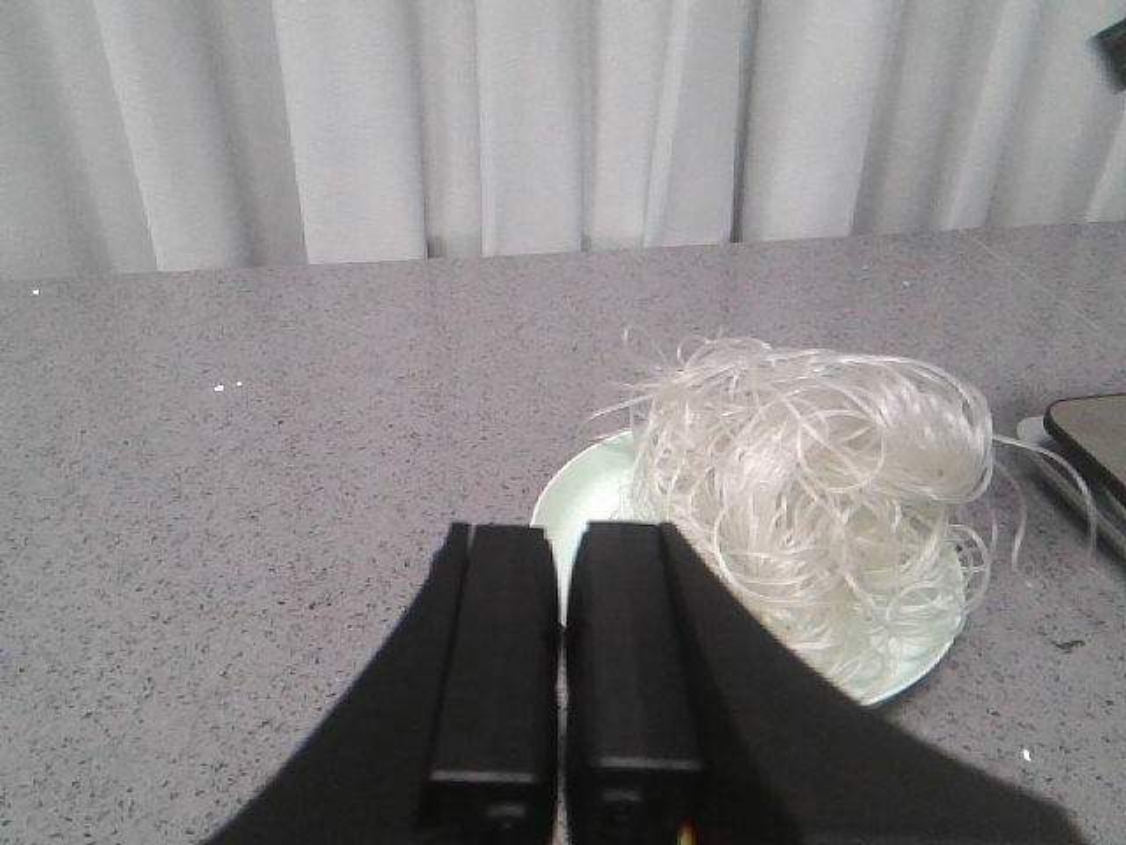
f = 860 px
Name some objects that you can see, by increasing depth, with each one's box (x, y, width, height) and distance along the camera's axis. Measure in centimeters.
translucent plastic string bundle: [626, 338, 372, 363]; 33.2 cm
light green plate: [531, 430, 423, 276]; 43.0 cm

